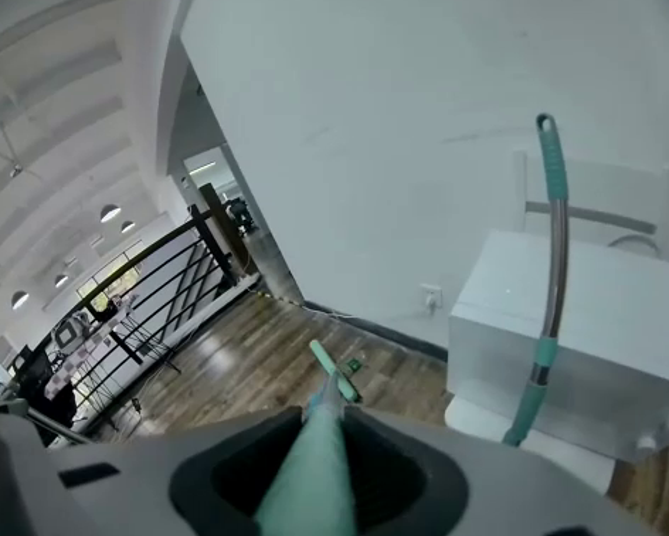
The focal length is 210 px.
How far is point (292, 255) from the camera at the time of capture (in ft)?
4.51

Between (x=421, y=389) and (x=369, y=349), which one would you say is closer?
(x=421, y=389)

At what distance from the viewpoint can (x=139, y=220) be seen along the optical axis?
4803 millimetres

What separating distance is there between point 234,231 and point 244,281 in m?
0.59

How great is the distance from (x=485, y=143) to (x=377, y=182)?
0.34 metres

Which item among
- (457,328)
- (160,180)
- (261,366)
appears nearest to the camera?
(457,328)

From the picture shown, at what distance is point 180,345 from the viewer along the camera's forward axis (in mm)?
1852

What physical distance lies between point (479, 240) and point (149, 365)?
2772mm

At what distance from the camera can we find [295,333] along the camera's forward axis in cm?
144.0

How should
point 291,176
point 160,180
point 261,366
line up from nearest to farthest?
point 291,176 → point 261,366 → point 160,180

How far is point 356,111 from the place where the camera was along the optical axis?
22.83 inches

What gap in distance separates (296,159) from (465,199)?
2.173ft

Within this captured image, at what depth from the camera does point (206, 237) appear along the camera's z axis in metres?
2.18

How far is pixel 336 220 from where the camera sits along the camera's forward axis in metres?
0.91

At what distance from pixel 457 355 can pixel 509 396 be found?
5.00 inches

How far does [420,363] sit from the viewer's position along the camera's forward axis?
92.0cm

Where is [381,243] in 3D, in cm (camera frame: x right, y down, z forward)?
(18.0, -9.6, 81.0)

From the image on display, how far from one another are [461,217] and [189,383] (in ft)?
6.41

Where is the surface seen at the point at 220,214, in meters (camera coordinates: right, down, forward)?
(-1.247, -0.614, 2.186)

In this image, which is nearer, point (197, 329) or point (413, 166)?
point (413, 166)

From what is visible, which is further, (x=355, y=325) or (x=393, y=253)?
(x=355, y=325)

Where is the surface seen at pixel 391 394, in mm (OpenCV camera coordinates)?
(262, 556, 831)

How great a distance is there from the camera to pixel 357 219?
82.7 cm
